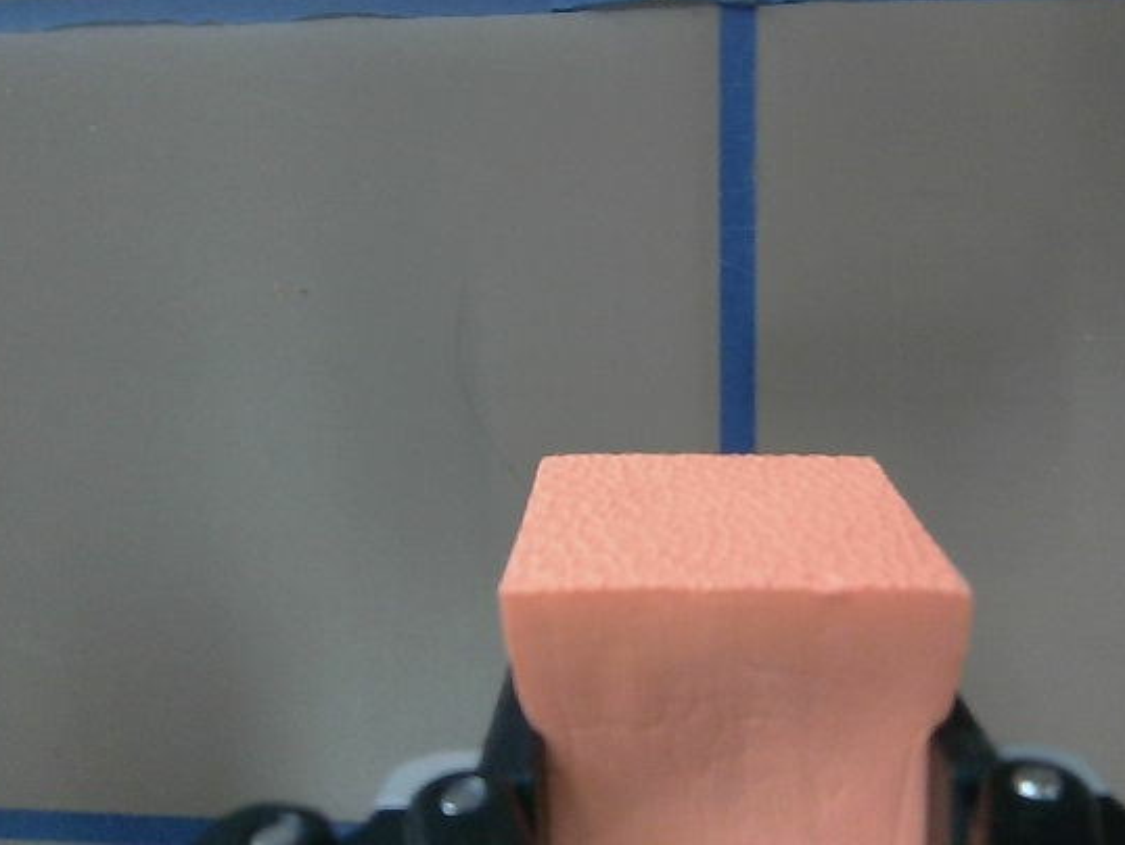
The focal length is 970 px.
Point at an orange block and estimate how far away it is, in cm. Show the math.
Location: (737, 626)
Endpoints: (509, 649), (965, 649)
Size in pixels = 965 - 509 = 456 px
True size ~ 5.9 cm
Distance = focal length * true size / size in pixels = 970 * 5.9 / 456 = 12.6 cm
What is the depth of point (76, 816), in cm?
28.5
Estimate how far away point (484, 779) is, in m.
0.11
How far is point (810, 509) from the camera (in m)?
0.15
